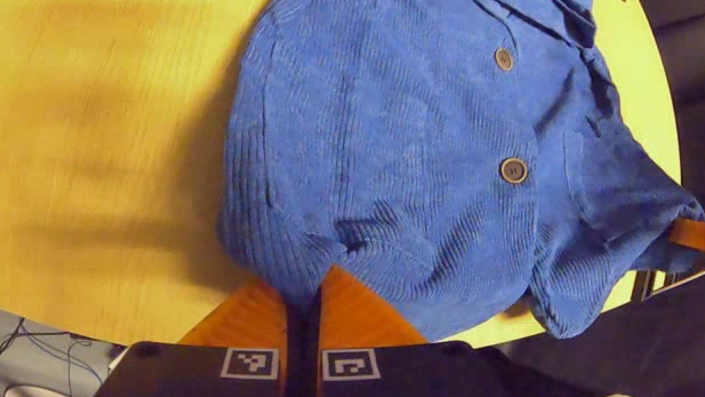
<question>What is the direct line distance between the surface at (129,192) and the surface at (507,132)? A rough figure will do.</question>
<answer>About 10 inches apart.</answer>
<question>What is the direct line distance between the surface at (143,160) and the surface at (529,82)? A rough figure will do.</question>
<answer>About 12 inches apart.</answer>
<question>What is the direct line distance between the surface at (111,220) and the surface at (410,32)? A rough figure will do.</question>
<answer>About 9 inches apart.</answer>
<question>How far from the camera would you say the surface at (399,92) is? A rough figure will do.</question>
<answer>It's about 8 inches away.</answer>
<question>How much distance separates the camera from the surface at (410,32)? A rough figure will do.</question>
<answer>About 9 inches from the camera.</answer>
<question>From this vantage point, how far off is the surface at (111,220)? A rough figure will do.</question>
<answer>Somewhere near 7 inches.</answer>
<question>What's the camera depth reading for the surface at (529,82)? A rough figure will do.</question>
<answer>It's 10 inches away.</answer>
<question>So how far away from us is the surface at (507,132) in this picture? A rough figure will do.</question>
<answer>About 9 inches from the camera.</answer>
